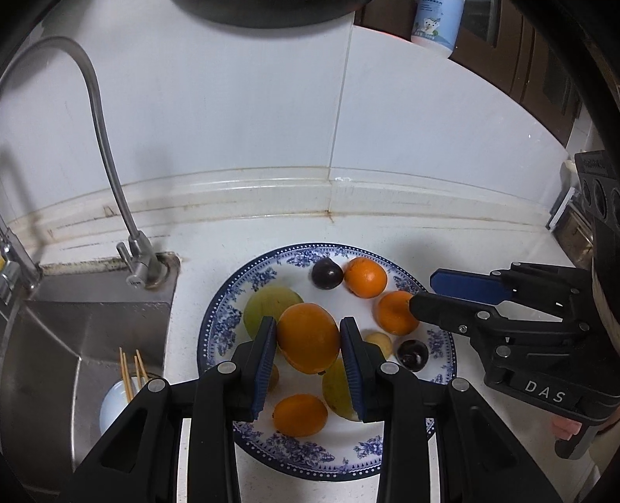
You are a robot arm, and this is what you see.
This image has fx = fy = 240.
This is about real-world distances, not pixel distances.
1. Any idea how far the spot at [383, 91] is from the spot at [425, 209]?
19.4 cm
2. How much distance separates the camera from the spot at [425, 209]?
34.1 cm
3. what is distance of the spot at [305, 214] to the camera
31.1 cm
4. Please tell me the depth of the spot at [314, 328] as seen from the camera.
10.3 cm
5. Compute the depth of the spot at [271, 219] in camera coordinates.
29.9 cm
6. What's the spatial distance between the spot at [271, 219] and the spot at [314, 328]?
21.5 cm
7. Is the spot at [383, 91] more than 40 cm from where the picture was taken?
no
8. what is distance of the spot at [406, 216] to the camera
34.0 cm
